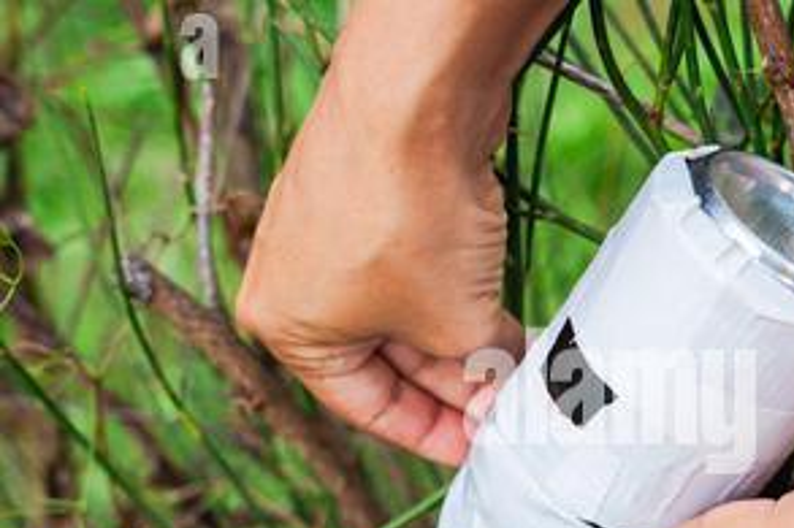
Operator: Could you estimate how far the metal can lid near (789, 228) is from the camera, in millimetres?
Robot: 500 mm
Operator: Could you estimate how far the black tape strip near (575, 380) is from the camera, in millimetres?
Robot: 514 mm
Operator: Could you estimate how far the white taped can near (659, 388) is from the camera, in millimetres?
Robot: 499 mm
